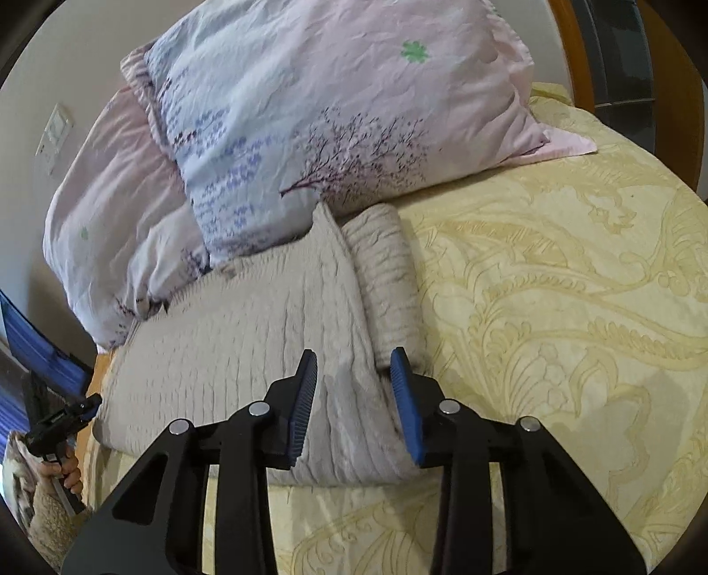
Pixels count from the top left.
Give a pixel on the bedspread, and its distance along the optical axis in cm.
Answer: (553, 310), 12.8 centimeters
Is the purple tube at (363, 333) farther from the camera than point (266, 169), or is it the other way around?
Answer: I'd need a view that shows the purple tube, and this one doesn't.
